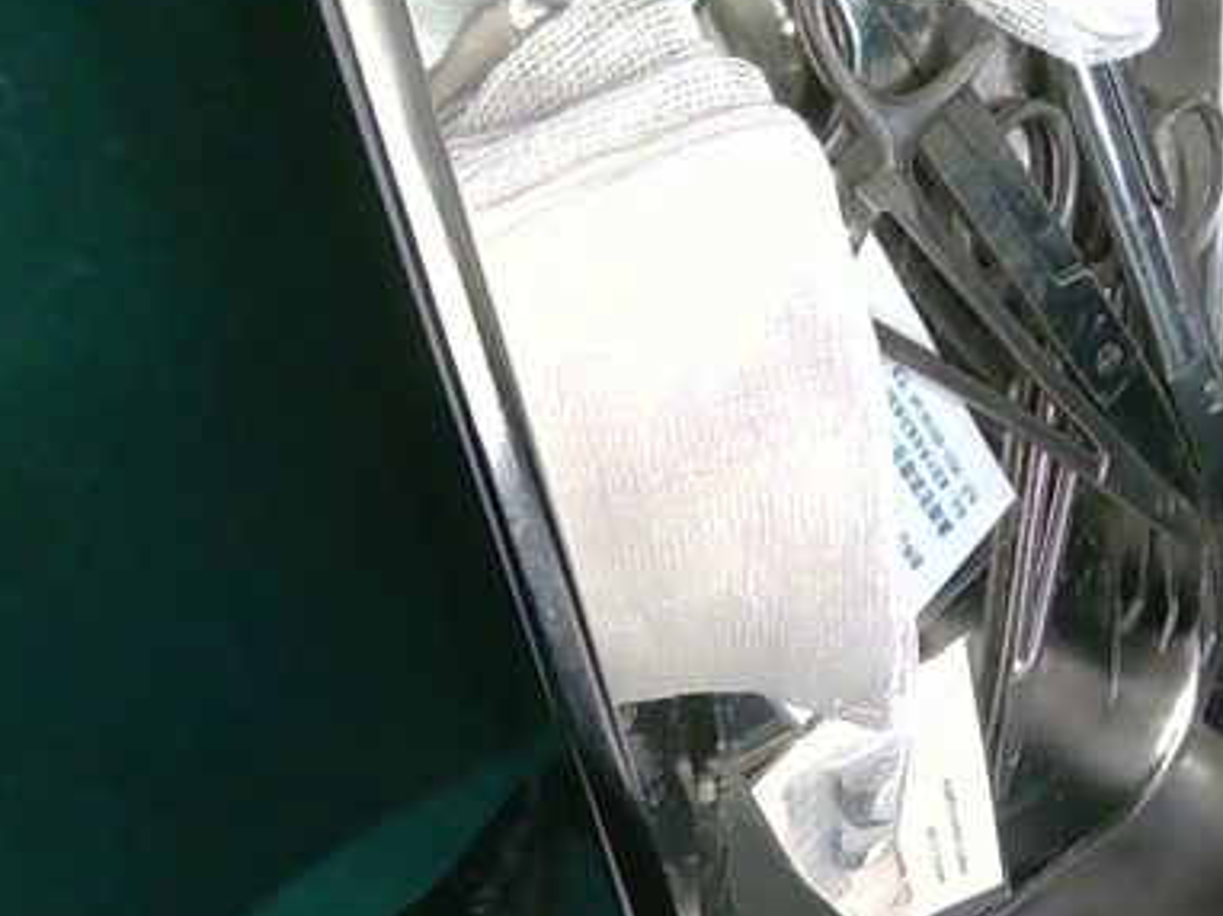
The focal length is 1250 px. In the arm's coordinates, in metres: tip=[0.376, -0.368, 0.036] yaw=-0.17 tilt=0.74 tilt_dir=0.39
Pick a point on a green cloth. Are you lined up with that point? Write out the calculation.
Green cloth: at (100, 674)
Where the gripper would land if lowered vertically: (561, 721)
Offset right in the image: about -0.051 m
Offset up in the image: about 0.027 m
Image right, in the arm's axes = (cos(yaw), sin(yaw)) = (cos(-0.17), sin(-0.17)) = (0.986, -0.169)
Image up, in the arm's axes = (-sin(yaw), cos(yaw)) = (0.169, 0.986)
Move = offset right * image right + offset up * image up = -0.051 * (0.986, -0.169) + 0.027 * (0.169, 0.986) = (-0.046, 0.035) m
Goal = tip + move = (0.376, -0.368) + (-0.046, 0.035) = (0.330, -0.333) m
Length of the move = sqrt((-0.046)^2 + 0.035^2) = 0.058 m
Lined up (within 0.02 m)? 0.058 >= 0.02, so no
